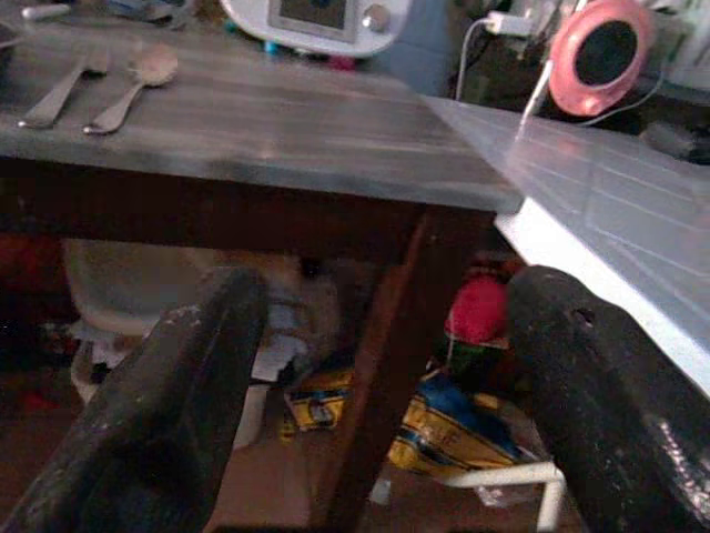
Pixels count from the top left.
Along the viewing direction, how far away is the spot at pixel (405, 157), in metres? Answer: 0.371
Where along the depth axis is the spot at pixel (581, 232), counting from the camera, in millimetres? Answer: 318
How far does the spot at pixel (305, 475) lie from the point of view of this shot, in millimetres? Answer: 853
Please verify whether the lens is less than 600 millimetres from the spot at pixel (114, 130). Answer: Yep.
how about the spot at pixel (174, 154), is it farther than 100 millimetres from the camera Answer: Yep.
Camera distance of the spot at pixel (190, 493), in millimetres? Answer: 65
